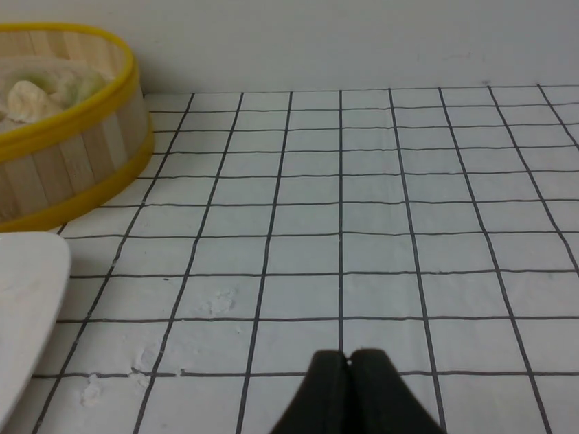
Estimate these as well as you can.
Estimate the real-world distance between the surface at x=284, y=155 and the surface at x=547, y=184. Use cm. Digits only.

20.1

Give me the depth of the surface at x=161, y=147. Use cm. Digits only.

52.8

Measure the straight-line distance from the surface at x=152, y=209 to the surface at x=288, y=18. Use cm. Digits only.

23.3

